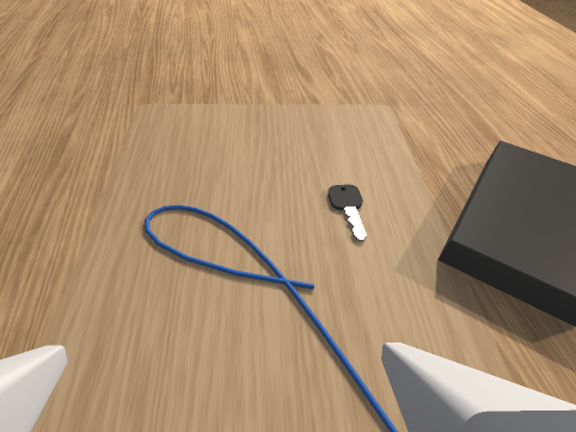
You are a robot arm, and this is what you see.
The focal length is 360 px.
How far does the camera sit from the box at (538, 233)? Report lengths in cm. Round it. Just the number. 23
Distance from camera to the spot at (228, 387): does it exceed 7.7 cm? Yes
How much further from the camera does the key at (349, 204) appear to be than the spot at (49, 400)? Report lengths in cm. Round it. Just the number. 10
